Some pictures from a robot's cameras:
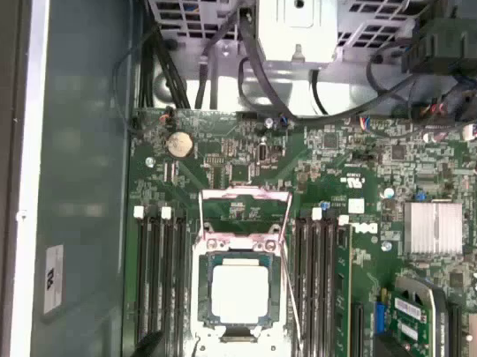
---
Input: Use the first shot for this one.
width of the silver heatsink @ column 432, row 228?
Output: ~4.7 cm
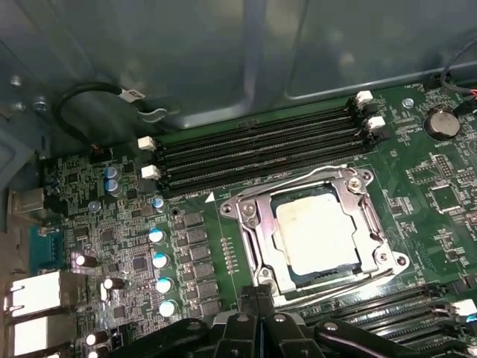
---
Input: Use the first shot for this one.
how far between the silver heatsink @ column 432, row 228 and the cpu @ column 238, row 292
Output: ~16.4 cm
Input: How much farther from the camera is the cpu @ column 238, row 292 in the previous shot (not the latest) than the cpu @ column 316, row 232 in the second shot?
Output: 9.1 cm
